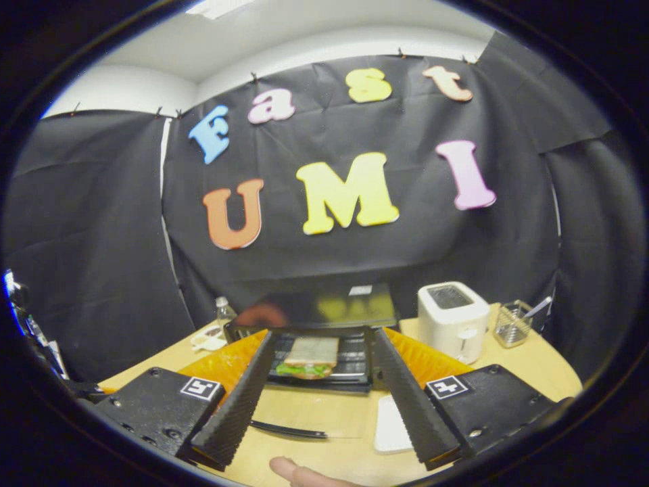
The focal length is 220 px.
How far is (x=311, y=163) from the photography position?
0.805 metres

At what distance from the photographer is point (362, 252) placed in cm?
78.4

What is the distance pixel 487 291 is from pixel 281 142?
3.566ft

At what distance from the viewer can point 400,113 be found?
70.4cm

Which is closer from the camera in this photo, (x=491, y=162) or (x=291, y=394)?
(x=291, y=394)

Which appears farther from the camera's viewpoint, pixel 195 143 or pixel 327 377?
pixel 195 143

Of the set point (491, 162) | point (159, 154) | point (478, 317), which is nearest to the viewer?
point (478, 317)

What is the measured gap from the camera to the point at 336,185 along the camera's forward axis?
79.4cm

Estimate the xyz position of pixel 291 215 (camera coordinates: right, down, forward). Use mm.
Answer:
(-124, -121, 819)

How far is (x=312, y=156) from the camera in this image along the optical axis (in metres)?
0.803

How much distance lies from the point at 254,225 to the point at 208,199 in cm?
25.2

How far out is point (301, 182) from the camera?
32.11 inches

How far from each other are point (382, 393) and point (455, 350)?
181mm

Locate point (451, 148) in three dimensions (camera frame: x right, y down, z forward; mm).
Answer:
(490, -416, 661)

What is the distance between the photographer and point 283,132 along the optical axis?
0.812 meters

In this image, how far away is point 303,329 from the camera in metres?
0.357

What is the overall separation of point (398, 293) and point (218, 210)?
815 mm

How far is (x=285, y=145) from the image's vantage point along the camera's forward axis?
815 mm

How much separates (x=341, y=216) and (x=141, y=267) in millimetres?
959

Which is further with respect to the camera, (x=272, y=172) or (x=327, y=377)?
(x=272, y=172)

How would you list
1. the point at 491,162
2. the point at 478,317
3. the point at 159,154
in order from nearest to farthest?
the point at 478,317 < the point at 491,162 < the point at 159,154

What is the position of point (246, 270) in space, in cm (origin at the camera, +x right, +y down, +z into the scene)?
(-31.9, 12.7, 84.6)

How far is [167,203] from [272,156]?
560 mm
